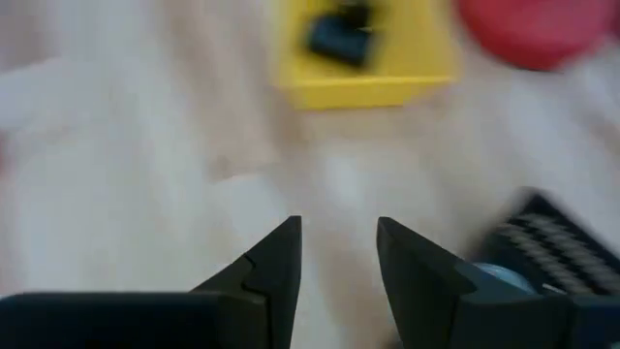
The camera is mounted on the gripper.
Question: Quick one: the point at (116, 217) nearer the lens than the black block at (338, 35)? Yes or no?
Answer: Yes

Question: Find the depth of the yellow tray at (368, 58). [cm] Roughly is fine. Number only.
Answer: 26

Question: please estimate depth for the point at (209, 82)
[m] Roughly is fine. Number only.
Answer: 0.26

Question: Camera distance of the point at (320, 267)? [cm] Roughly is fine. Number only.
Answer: 22

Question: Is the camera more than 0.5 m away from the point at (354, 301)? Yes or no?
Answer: No

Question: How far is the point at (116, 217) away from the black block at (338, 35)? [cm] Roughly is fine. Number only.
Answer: 22

